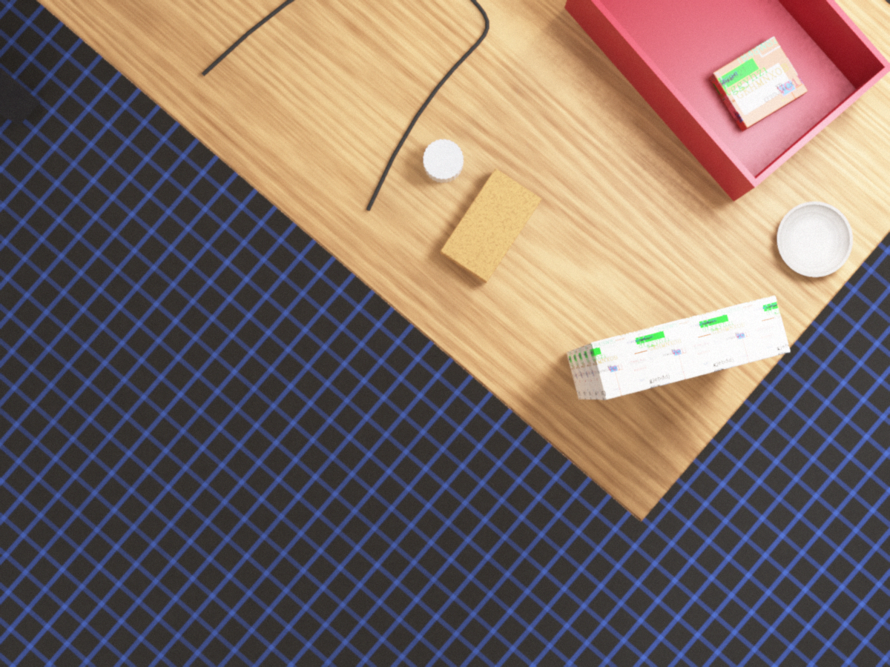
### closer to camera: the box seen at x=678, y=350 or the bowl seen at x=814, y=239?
The box.

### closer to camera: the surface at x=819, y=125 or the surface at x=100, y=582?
The surface at x=819, y=125.

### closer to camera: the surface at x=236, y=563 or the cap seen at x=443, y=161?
The cap seen at x=443, y=161.

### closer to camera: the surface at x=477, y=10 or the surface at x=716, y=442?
The surface at x=477, y=10.

